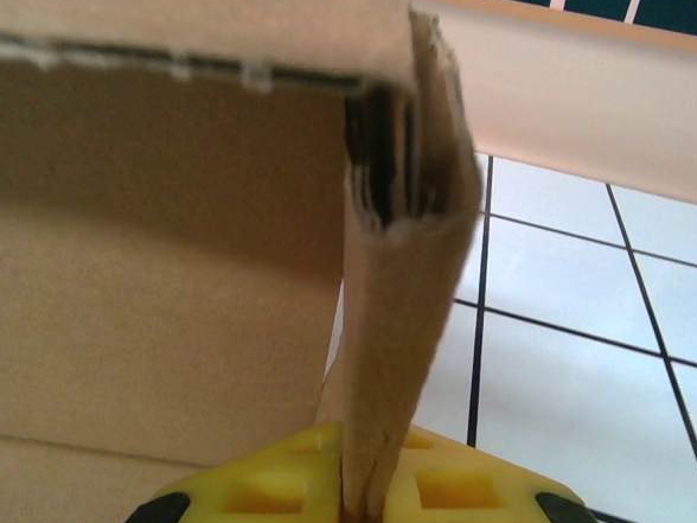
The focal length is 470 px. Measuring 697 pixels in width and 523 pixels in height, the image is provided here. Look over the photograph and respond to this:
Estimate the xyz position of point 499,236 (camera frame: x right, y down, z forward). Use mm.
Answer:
(101, -17, 313)

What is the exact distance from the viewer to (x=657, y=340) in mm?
253

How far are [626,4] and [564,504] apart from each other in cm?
41.5

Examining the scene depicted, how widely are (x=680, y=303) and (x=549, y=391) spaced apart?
0.131 meters

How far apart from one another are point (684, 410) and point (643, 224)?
17.5 centimetres

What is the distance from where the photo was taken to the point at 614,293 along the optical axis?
281 mm

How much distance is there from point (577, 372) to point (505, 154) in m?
0.255

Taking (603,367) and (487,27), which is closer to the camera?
(603,367)

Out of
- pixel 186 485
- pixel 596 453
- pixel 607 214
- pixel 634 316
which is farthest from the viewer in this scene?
pixel 607 214

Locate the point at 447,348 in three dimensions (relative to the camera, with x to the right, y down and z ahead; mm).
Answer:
(49, 43, 231)

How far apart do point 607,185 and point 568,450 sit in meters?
0.276

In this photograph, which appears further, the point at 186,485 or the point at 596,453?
the point at 596,453

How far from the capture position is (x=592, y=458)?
193 millimetres

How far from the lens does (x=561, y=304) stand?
268 millimetres

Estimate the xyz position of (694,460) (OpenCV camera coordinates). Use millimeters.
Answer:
(150, 86, 198)

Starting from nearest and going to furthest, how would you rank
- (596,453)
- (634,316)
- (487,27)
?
1. (596,453)
2. (634,316)
3. (487,27)

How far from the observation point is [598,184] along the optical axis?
1.289 feet

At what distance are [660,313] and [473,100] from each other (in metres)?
0.240

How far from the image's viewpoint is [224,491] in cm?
6.5

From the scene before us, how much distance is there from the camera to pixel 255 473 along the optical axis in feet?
0.229

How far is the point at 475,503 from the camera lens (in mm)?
69

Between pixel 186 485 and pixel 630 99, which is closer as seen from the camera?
pixel 186 485

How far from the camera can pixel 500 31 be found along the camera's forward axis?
386mm
